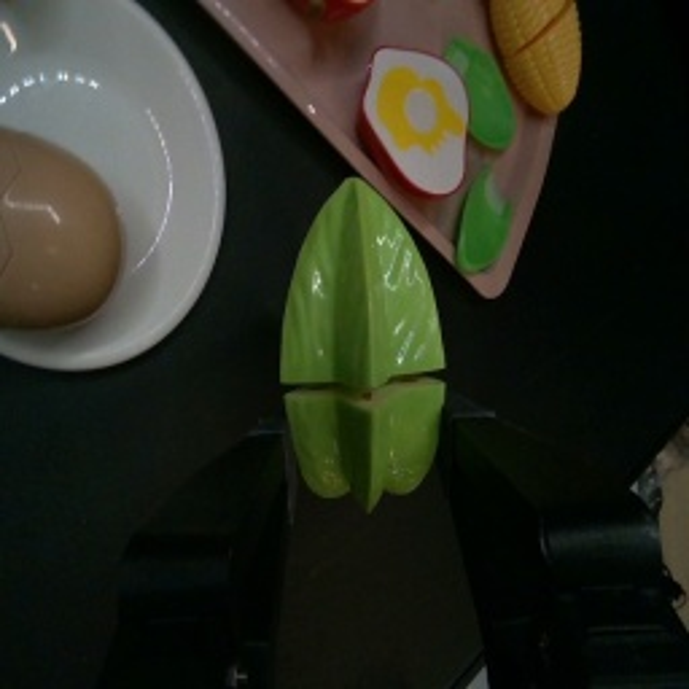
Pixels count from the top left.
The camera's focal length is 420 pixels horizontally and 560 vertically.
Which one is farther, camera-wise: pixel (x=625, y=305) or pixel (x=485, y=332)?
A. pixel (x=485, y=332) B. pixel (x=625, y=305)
B. pixel (x=625, y=305)
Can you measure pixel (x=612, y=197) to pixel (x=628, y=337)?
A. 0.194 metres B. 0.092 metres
B. 0.092 metres
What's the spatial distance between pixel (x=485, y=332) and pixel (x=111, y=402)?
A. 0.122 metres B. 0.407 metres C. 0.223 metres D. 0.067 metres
C. 0.223 metres
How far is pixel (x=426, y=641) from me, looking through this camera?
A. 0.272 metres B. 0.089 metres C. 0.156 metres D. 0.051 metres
A. 0.272 metres
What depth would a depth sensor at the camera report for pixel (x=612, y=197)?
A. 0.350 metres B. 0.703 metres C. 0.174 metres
A. 0.350 metres
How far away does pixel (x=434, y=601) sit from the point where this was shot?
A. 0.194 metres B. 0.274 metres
B. 0.274 metres
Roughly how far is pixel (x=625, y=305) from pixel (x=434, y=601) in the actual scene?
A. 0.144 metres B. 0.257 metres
B. 0.257 metres
